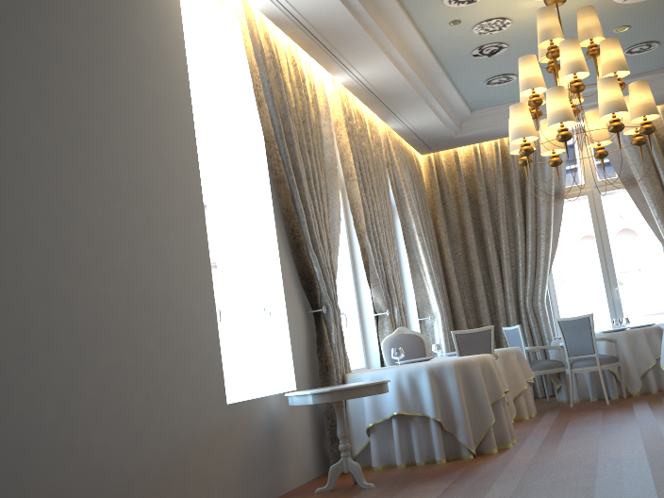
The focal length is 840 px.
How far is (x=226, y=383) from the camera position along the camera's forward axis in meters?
21.8

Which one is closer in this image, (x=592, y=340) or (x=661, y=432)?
(x=661, y=432)

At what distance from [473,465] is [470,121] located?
23.0ft

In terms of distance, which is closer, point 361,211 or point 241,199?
point 241,199

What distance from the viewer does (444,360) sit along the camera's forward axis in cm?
731

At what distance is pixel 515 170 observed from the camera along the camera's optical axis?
13.1 m

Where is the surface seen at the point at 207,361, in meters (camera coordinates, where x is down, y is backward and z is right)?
(0.77, -5.71, -0.85)

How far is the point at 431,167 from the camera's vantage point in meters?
13.5

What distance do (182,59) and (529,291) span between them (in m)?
8.02

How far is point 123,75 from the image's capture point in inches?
208

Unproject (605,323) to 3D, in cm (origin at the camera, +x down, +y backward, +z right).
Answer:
(170, -1898, 622)

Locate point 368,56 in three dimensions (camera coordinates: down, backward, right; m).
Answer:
(-2.03, -8.77, 0.38)

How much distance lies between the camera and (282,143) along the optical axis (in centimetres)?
749

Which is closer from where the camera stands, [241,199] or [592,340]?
[241,199]

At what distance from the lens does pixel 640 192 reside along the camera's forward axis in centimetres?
1263

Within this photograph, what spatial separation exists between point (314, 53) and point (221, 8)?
1.55 meters

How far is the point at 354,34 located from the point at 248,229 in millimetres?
2250

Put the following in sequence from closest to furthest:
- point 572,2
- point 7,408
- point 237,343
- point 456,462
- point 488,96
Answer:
point 7,408
point 456,462
point 237,343
point 572,2
point 488,96

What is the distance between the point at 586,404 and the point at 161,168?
7063 mm

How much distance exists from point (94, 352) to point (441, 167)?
32.1ft

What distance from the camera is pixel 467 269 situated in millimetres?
13400

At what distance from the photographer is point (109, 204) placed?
4.89 m

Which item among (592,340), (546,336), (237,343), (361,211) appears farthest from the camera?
(546,336)
